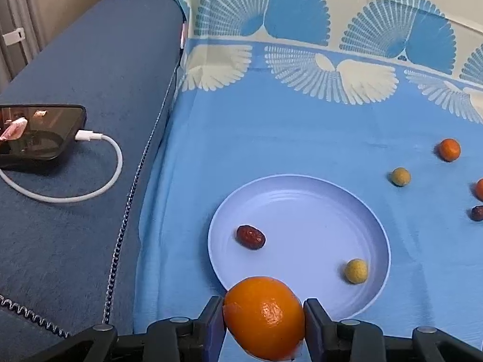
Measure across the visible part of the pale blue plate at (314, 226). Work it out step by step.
Actual size ≈ 20.3 cm
Edges: (213, 217), (389, 266)
Size in pixels = sqrt((389 - 213)^2 + (266 - 217)^2) = 183 px
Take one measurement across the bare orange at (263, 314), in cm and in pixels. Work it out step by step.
Actual size ≈ 3.3 cm
Edges: (263, 276), (263, 358)
Size in pixels = 358 - 276 = 82 px
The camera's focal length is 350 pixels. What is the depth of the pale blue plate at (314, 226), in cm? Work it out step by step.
Depth = focal length * actual size / size in pixels = 350 * 20.3 / 183 = 38.8 cm
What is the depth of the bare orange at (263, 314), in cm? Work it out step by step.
Depth = focal length * actual size / size in pixels = 350 * 3.3 / 82 = 14.1 cm
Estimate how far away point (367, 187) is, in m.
0.473
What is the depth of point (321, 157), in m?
0.505
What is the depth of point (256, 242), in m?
0.378
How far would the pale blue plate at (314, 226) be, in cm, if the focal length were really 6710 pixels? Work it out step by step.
Depth = focal length * actual size / size in pixels = 6710 * 20.3 / 183 = 744.3 cm
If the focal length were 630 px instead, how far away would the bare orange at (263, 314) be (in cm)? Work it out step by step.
Depth = focal length * actual size / size in pixels = 630 * 3.3 / 82 = 25.4 cm
